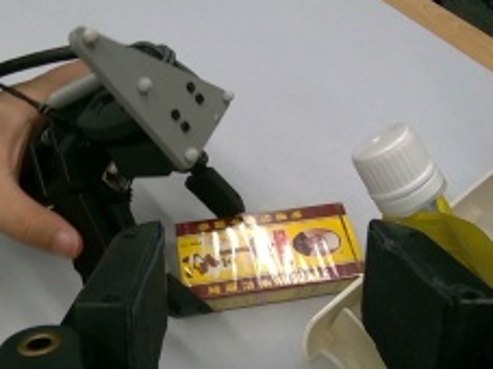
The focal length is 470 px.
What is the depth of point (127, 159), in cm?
23.5
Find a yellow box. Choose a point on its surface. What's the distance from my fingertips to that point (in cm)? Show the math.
Where the fingertips would meet: pixel (262, 251), depth ≈ 11.2 cm
Yellow box: pixel (259, 259), depth ≈ 31.3 cm
Forward = object depth - fingertip depth = 31.3 - 11.2 = 20.1 cm
Right of the fingertips ≈ 1.4 cm
Down from the fingertips ≈ 1.7 cm
Distance = sqrt(forward^2 + right^2 + down^2) = sqrt(20.1^2 + 1.4^2 + 1.7^2) = 20.2 cm
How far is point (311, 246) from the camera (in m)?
0.32
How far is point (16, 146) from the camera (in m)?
0.25
